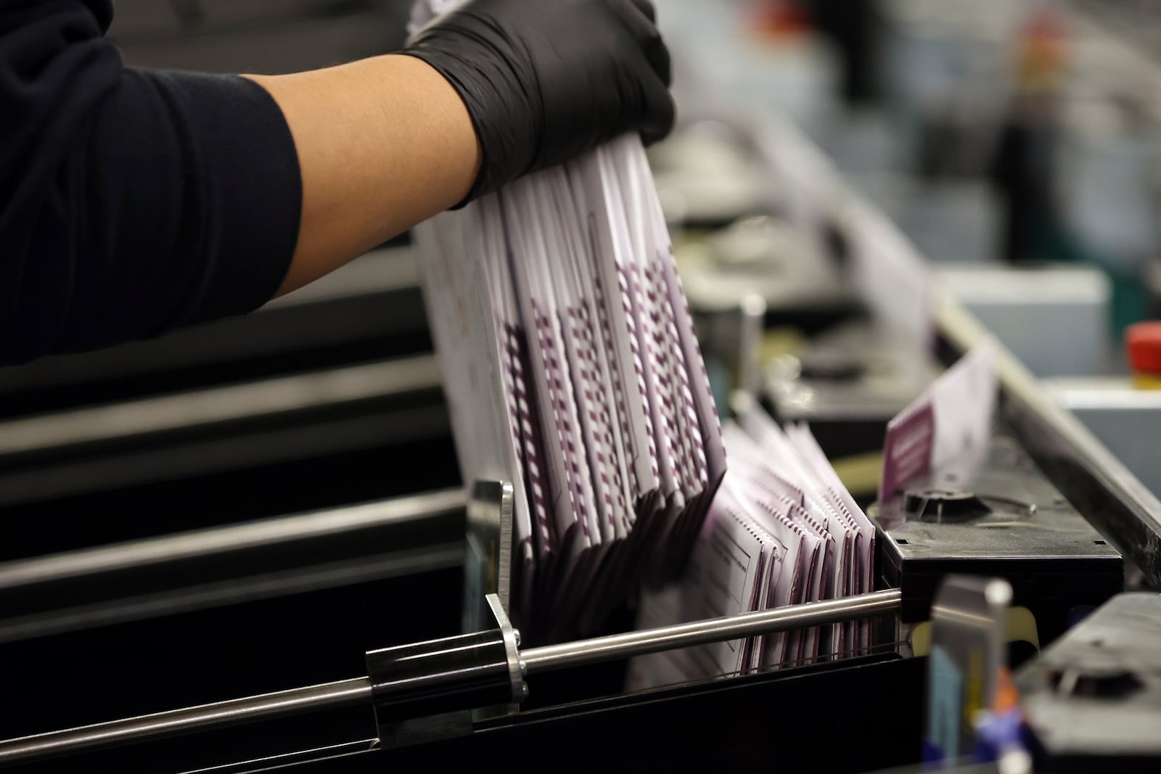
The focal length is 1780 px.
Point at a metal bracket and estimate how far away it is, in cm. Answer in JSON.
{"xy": [487, 553], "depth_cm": 89.7}
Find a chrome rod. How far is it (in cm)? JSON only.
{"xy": [708, 630], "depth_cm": 81.6}
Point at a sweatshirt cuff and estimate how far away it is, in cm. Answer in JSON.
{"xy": [241, 191], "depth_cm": 77.0}
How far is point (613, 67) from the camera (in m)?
0.89
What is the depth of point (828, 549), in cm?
85.8
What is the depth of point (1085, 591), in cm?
83.6
